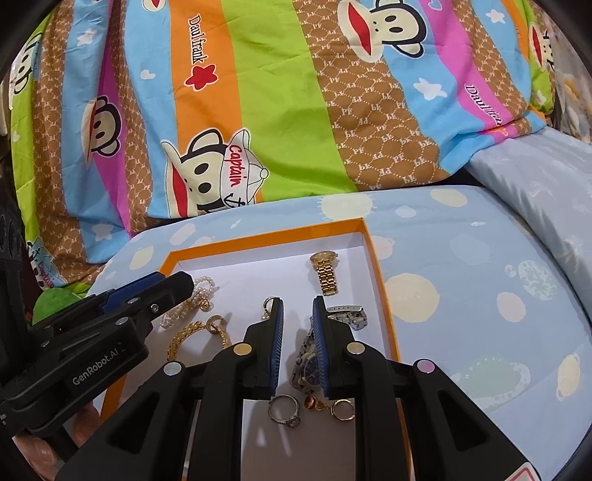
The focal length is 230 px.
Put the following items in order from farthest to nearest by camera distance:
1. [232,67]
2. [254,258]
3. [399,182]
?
[232,67] → [399,182] → [254,258]

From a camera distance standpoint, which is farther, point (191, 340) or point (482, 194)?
point (482, 194)

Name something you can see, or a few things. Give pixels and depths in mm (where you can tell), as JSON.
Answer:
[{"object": "silver watch", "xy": [306, 365], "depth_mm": 124}, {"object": "pale blue pillow", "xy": [536, 178]}, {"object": "silver ring", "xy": [285, 411]}, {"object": "gold ring", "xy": [342, 409]}]

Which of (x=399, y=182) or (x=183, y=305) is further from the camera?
(x=399, y=182)

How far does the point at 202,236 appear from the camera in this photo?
0.967 feet

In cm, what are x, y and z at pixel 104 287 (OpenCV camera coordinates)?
(-31.1, 6.2, 26.7)

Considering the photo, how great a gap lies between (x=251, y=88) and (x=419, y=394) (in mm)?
454

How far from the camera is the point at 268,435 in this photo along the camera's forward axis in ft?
0.339

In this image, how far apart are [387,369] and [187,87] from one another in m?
0.507

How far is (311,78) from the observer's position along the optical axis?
317 millimetres

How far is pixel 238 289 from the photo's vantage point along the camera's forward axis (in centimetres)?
20.3

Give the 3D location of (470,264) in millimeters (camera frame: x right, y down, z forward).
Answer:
(150, 14, 158)

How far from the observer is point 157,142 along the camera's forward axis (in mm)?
369

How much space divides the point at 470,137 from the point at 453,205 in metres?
0.157

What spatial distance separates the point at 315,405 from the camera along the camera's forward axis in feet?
0.370

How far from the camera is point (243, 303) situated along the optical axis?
190 mm

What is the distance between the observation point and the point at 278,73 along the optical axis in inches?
12.73

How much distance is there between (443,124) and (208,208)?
1.396ft
